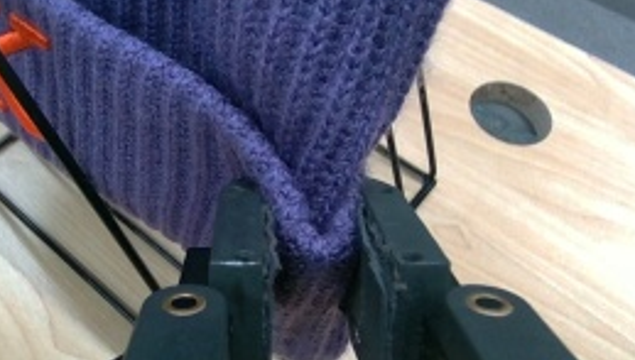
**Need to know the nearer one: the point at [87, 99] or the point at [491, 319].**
the point at [491, 319]

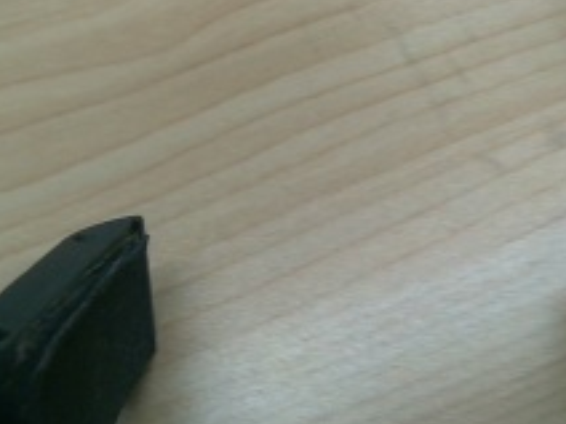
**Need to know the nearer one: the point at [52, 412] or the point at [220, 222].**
the point at [52, 412]

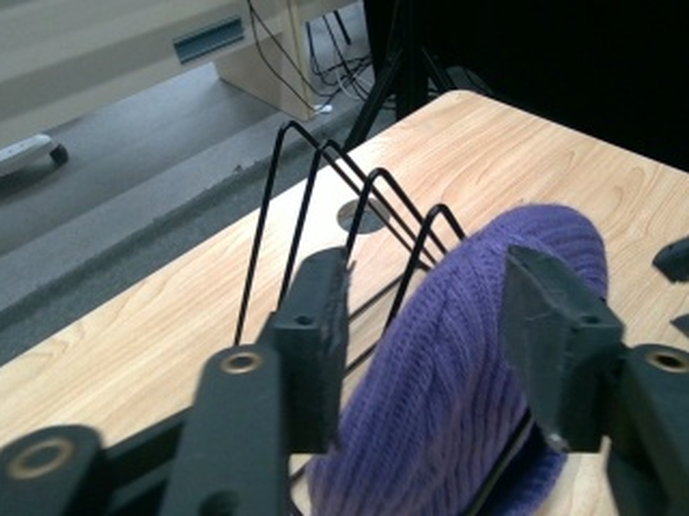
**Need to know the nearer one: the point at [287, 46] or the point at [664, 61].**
the point at [664, 61]

